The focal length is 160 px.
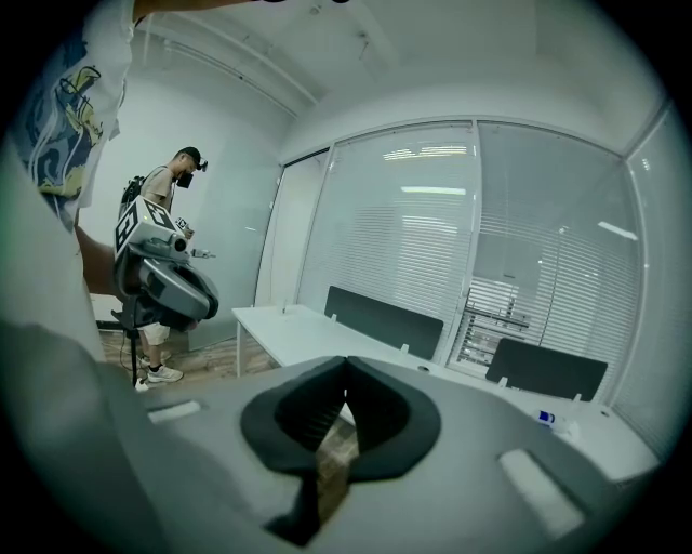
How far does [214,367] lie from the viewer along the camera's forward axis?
1131 millimetres

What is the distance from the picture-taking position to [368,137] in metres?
1.171

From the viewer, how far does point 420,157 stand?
912mm

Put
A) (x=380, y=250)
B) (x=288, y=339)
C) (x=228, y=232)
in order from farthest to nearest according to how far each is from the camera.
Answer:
(x=228, y=232), (x=380, y=250), (x=288, y=339)

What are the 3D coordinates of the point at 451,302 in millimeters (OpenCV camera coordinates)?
(546, 141, 760)

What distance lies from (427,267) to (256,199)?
6.809 ft

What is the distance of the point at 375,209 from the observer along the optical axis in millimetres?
1071

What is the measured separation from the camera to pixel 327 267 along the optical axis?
1.262 metres

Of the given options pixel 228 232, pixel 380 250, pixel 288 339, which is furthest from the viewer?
pixel 228 232

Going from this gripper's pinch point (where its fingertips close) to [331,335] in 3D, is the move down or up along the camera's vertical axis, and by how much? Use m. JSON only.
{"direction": "down", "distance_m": 0.293}

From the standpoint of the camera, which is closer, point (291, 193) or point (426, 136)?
point (426, 136)

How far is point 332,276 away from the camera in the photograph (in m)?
1.221

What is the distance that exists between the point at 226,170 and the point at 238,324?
1802mm

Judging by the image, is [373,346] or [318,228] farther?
[318,228]

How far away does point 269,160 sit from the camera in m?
1.835

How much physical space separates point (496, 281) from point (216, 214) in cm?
245.3

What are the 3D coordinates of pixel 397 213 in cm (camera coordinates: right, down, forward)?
(32.2, -39.7, 97.9)

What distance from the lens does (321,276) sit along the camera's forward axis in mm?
1284

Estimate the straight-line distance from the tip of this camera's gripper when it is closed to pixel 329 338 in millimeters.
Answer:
811

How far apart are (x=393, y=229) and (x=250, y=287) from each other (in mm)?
1826

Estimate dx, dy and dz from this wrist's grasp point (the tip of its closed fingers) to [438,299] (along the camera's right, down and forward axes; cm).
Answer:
(49.7, 7.4, 69.3)

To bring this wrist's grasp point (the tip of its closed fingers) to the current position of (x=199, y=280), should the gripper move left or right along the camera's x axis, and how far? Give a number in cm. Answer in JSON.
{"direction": "left", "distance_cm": 16.4}

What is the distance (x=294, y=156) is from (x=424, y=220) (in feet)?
6.089

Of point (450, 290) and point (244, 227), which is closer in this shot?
point (450, 290)

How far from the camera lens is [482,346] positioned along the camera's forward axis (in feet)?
2.068

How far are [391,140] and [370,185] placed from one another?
1.458ft

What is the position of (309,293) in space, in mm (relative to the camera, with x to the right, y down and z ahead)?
(-313, 153, 1338)
